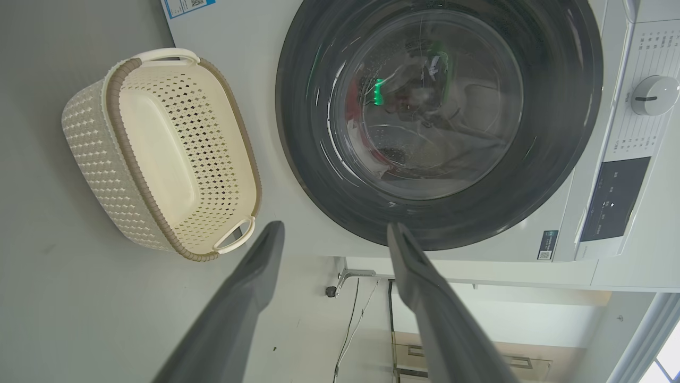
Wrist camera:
Relative to the camera, pixel [146, 207] sits at a depth of 320 millimetres.
Out of pixel [180, 216] and pixel [350, 53], closest to the camera is pixel [350, 53].
From the lens, pixel [538, 78] is about 337 millimetres away.
